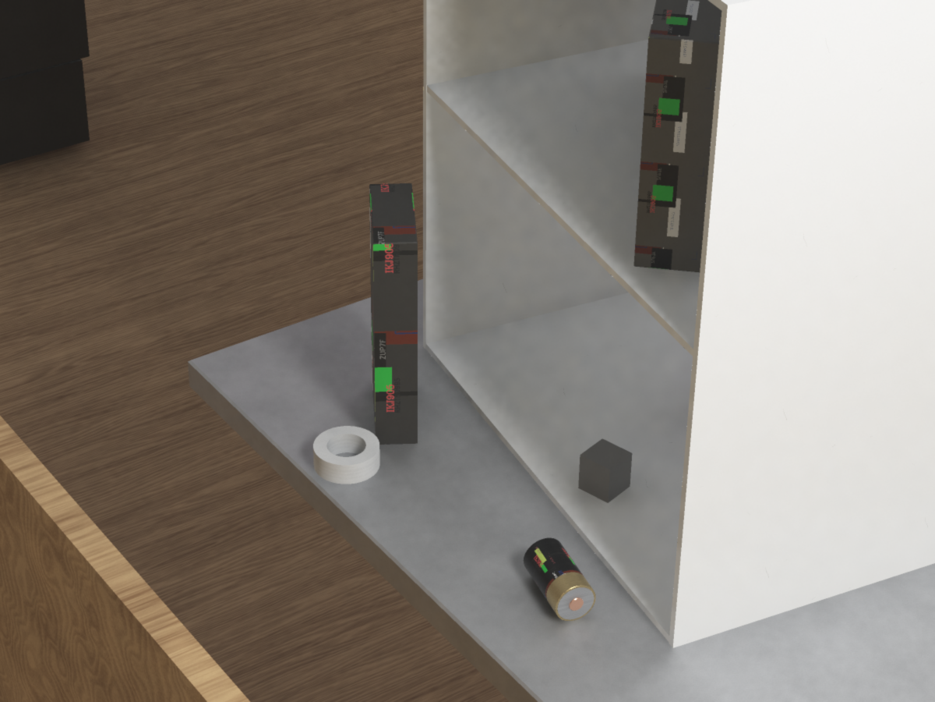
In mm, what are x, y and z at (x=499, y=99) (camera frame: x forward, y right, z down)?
(1774, 26, -204)

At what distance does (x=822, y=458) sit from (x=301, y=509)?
4.056ft

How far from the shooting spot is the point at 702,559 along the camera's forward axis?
1578 millimetres

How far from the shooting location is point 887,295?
152.1 centimetres

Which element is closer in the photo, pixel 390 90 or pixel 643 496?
pixel 643 496

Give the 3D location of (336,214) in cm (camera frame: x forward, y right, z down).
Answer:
(332.2, -19.9, -20.6)

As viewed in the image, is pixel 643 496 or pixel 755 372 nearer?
pixel 755 372

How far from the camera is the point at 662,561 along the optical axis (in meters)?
1.688

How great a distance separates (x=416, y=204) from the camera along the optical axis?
3351mm

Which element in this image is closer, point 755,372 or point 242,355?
point 755,372

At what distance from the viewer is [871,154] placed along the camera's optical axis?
144.5 cm

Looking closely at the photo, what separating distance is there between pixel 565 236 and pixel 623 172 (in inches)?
10.66

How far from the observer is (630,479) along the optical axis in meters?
1.774

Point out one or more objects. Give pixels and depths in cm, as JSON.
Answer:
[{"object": "battery", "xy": [559, 579], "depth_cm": 162.8}, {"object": "box", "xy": [676, 134], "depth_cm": 149.8}]

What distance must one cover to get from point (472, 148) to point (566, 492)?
0.307 meters

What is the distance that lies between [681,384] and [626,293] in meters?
0.151

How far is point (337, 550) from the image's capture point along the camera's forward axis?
8.706 feet

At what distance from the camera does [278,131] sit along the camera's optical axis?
3542 millimetres
